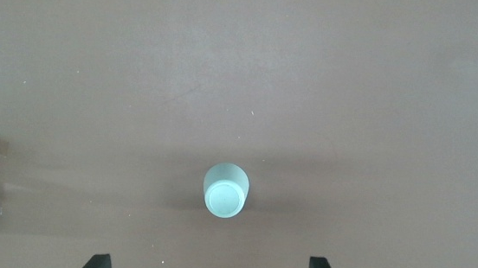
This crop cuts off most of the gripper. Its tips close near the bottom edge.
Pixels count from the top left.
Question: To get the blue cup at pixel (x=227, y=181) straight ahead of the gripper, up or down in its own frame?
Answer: down

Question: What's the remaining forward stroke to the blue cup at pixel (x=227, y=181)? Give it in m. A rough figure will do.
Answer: 0.31 meters

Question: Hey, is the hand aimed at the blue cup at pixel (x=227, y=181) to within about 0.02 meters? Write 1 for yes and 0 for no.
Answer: 0

